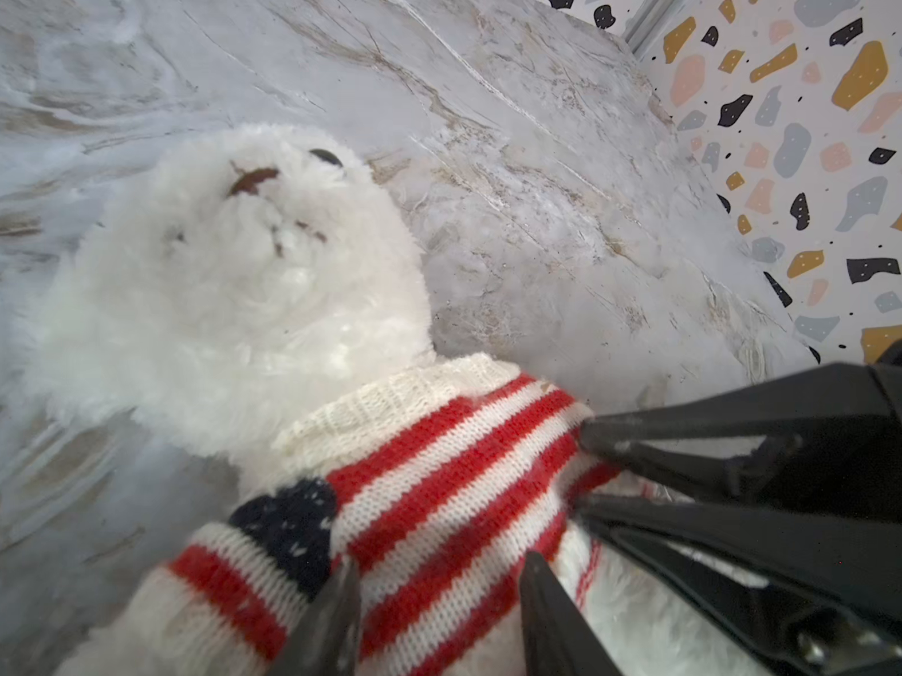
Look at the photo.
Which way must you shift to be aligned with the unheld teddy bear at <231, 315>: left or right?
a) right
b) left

b

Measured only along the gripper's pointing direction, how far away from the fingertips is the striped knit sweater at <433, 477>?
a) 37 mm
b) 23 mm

b

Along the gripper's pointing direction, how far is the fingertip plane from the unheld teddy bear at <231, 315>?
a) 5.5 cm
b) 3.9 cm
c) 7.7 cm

b

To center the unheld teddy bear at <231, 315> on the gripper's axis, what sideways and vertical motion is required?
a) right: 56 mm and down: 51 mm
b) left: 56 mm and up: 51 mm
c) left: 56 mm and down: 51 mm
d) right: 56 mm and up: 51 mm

b

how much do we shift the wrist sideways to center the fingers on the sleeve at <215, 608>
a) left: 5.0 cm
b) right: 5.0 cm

a

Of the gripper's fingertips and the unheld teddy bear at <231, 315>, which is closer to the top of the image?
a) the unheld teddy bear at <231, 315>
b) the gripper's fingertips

a

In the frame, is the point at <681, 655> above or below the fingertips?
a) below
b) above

a

